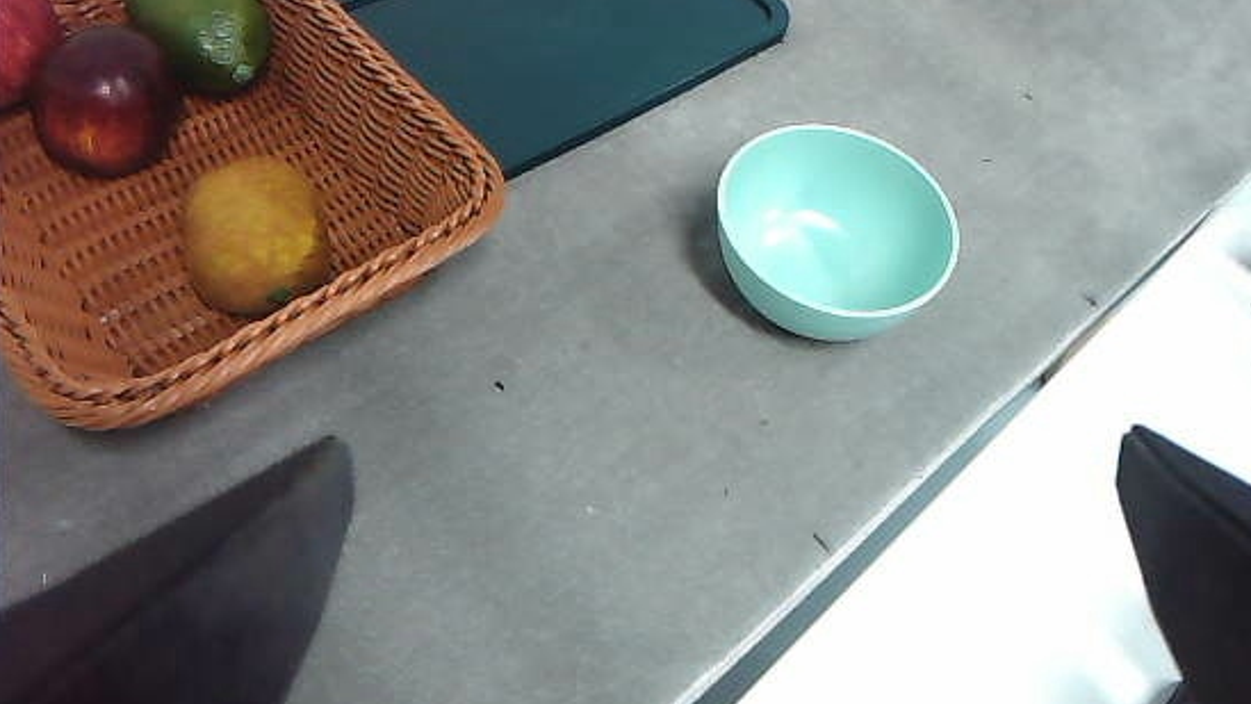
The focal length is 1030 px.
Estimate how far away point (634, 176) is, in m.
0.563
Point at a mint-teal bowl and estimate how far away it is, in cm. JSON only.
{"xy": [837, 231], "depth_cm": 54.5}
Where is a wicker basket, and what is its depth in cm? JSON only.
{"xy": [112, 340], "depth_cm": 43.2}
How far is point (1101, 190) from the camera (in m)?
0.630
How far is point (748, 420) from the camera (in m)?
0.481
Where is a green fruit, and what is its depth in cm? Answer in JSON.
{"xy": [187, 3], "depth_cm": 49.1}
